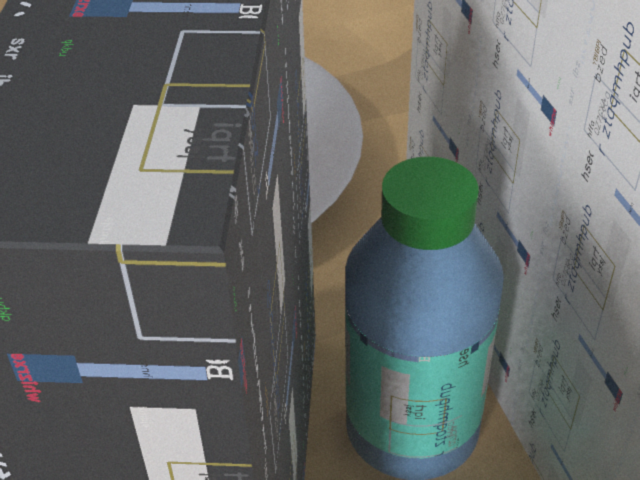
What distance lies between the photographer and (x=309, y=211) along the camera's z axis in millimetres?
361

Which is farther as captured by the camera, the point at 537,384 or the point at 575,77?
the point at 537,384

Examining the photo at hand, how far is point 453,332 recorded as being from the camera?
1.014 feet

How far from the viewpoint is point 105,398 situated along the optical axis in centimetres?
18.9

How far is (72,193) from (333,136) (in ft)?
1.088

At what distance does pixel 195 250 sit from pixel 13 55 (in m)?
0.073

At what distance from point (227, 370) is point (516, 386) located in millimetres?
212

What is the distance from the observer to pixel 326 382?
40.2 cm

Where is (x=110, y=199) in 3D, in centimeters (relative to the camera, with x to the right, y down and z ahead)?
(-3.7, -0.7, 16.8)

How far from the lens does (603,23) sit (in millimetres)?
250

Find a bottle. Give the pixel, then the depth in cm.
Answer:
(420, 323), 30.7 cm

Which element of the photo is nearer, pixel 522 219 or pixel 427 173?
pixel 427 173

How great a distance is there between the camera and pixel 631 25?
0.238 metres

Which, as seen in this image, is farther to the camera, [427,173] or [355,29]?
[355,29]

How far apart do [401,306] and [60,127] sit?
0.151 metres

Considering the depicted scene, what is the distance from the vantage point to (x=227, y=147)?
7.01 inches

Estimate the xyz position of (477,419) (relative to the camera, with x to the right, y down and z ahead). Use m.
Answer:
(0.059, 0.067, 0.360)

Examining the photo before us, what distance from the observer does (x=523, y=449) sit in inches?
14.81
